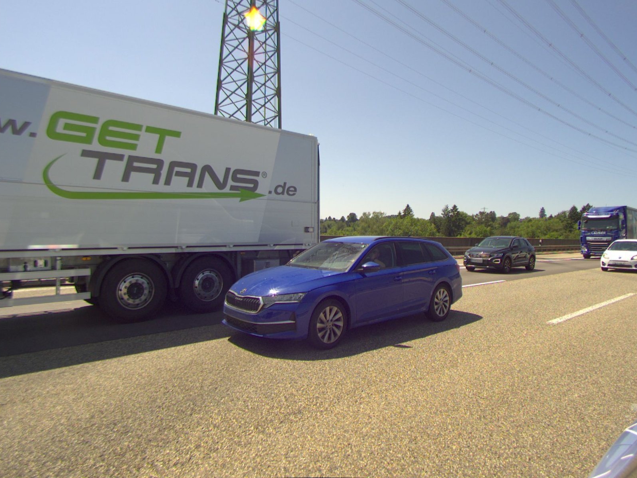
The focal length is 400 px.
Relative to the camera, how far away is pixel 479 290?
10.7 metres

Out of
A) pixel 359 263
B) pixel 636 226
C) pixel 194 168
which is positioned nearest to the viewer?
pixel 359 263

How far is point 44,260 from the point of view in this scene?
6058mm

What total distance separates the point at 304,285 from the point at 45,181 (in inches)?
160

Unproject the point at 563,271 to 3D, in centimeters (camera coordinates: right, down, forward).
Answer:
(1043, 135, 1675)

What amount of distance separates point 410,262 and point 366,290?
116 cm

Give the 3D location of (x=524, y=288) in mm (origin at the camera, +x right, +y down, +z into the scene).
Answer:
(5853, 1361, 11200)

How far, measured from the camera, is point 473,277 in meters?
14.3

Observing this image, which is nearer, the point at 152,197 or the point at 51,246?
the point at 51,246

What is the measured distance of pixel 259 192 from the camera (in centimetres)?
812

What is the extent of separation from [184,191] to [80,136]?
1762 millimetres

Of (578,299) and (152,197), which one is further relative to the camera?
(578,299)

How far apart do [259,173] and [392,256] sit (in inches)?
132

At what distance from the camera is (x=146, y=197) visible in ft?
21.8

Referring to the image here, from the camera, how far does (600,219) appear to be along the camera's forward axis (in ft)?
101

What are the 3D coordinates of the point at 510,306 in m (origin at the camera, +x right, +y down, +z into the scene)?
(4.03, 1.37, 8.31)

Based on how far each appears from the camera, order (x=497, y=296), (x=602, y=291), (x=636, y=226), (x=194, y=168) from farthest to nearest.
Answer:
(x=636, y=226), (x=602, y=291), (x=497, y=296), (x=194, y=168)

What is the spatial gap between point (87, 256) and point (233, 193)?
271cm

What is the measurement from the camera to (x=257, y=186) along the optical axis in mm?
8048

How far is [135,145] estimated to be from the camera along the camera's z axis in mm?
6537

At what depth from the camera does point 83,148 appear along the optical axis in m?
6.05

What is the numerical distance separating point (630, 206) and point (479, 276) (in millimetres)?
23466
